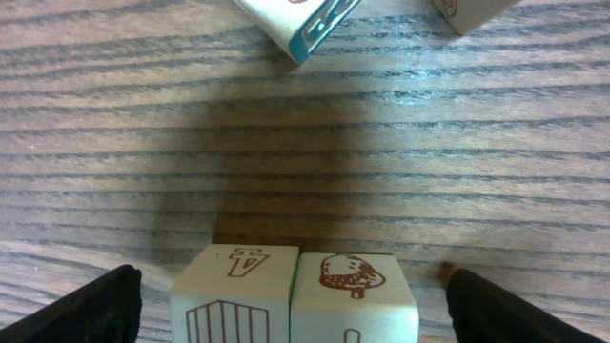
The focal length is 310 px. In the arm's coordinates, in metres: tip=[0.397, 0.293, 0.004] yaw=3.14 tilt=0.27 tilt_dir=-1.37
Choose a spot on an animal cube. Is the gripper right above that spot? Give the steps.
Animal cube: at (230, 292)
Spot straight below the gripper: (301, 283)
Gap right in the picture ≈ -0.016 m
Gap up in the picture ≈ 0.009 m, ignoring height (the point only appears below the landing spot because of the viewpoint)
Picture right, in the arm's axes = (cos(yaw), sin(yaw)) = (cos(3.14), sin(3.14)) = (-1.000, 0.002)
Picture up, in the arm's axes = (-sin(yaw), cos(yaw)) = (-0.002, -1.000)
Move = gap right × picture right + gap up × picture up = -0.016 × (-1.000, 0.002) + 0.009 × (-0.002, -1.000) = (0.016, -0.009) m
Goal = tip + move = (0.397, 0.293) + (0.016, -0.009) = (0.413, 0.284) m
Length of the move = √(0.016² + (-0.009)²) = 0.018 m
Lined up (within 0.02 m)? 0.018 < 0.02, so yes
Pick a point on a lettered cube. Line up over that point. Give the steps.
Lettered cube: at (297, 22)
Spot straight below the gripper: (301, 283)
Gap right in the picture ≈ 0.000 m
Gap up in the picture ≈ 0.069 m
Picture right, in the arm's axes = (cos(yaw), sin(yaw)) = (cos(3.14), sin(3.14)) = (-1.000, 0.002)
Picture up, in the arm's axes = (-sin(yaw), cos(yaw)) = (-0.002, -1.000)
Move = gap right × picture right + gap up × picture up = 0.000 × (-1.000, 0.002) + 0.069 × (-0.002, -1.000) = (0.000, -0.069) m
Goal = tip + move = (0.397, 0.293) + (0.000, -0.069) = (0.397, 0.224) m
Length of the move = √(0.000² + (-0.069)²) = 0.069 m
Lined up before the move (within 0.02 m)? 0.069 ≥ 0.02, so no
